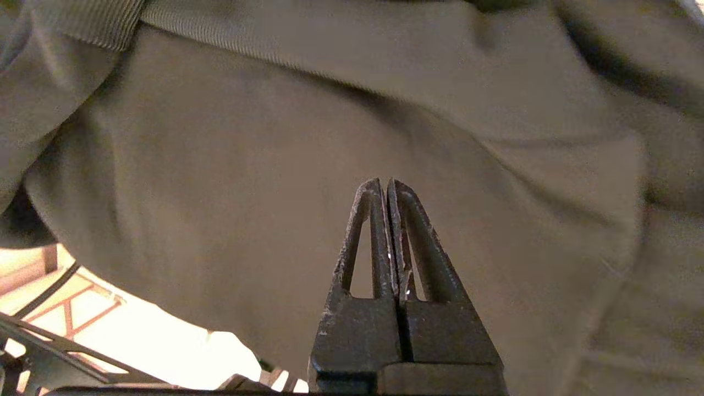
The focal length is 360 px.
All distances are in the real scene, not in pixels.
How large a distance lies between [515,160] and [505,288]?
8.0cm

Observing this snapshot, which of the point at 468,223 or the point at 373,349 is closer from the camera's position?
the point at 373,349

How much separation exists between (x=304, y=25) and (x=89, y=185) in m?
0.218

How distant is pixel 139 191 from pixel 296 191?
125 mm

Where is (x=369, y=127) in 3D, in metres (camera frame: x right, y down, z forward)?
(0.010, -0.041, 0.203)

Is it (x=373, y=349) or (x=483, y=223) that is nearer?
(x=373, y=349)

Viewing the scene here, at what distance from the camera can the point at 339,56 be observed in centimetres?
18.4

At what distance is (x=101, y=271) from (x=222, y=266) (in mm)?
112

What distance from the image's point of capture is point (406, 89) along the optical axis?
17.8 centimetres

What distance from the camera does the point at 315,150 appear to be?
21.8cm

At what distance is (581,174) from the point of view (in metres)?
0.171

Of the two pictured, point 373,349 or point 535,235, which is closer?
point 373,349

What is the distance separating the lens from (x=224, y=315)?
281 millimetres

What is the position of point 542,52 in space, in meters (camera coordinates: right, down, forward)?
(0.088, -0.068, 0.161)

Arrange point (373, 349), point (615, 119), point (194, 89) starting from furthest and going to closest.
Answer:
point (194, 89), point (615, 119), point (373, 349)

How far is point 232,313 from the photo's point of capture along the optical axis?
279mm

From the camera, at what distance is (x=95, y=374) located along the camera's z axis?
409 millimetres

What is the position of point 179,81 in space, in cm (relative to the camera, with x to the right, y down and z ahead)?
(-11.5, -7.8, 23.1)

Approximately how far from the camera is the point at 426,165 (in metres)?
0.205

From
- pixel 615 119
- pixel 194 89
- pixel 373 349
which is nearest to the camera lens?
pixel 373 349

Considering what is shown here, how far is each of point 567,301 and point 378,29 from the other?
0.181m

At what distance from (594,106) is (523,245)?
0.265ft

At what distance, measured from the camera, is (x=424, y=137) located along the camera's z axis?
0.663 feet
